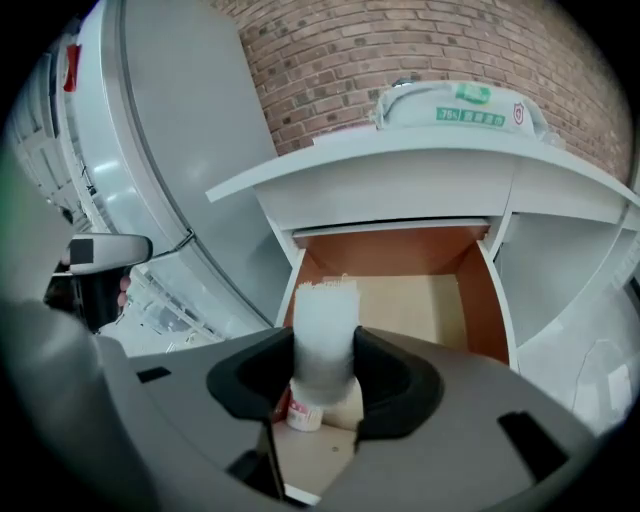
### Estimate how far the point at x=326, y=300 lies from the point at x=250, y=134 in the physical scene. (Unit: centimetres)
approx. 58.8 cm

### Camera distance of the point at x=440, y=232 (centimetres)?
approx. 17.0 cm

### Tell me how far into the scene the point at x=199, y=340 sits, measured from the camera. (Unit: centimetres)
approx. 90.6 cm

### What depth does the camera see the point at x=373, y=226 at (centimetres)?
approx. 19.9 cm

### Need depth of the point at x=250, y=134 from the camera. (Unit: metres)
approx. 0.405 m

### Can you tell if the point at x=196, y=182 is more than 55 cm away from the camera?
nope

